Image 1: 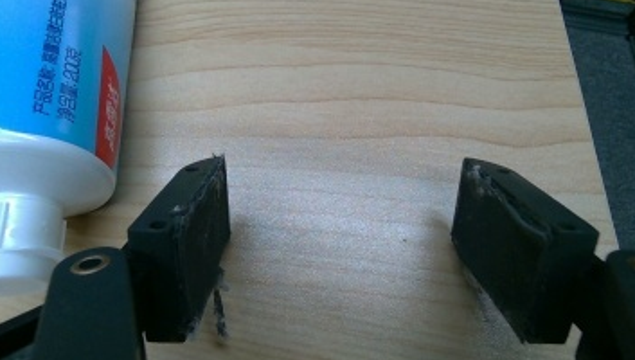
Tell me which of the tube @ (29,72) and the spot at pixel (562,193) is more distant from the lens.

the spot at pixel (562,193)

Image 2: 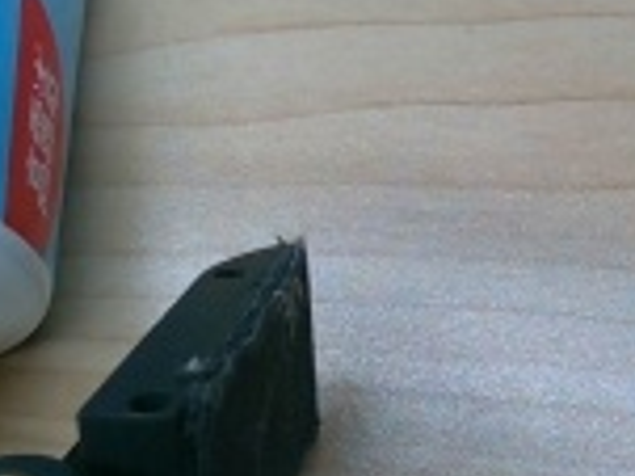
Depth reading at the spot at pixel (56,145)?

0.117 meters

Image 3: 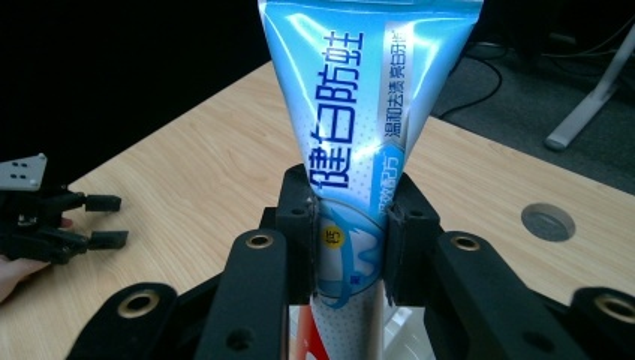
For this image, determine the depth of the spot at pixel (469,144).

0.432 meters

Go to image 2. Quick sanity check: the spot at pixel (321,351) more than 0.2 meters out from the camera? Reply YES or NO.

NO

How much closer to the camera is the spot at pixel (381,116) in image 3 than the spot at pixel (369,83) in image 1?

0.052 meters

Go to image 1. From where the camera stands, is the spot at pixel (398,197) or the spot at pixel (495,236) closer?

the spot at pixel (495,236)

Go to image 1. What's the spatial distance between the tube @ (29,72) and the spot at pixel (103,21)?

0.033 meters

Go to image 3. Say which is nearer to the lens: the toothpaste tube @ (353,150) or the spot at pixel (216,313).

the spot at pixel (216,313)

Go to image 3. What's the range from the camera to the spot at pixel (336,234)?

0.086 meters

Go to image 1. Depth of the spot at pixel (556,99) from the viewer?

0.133 meters

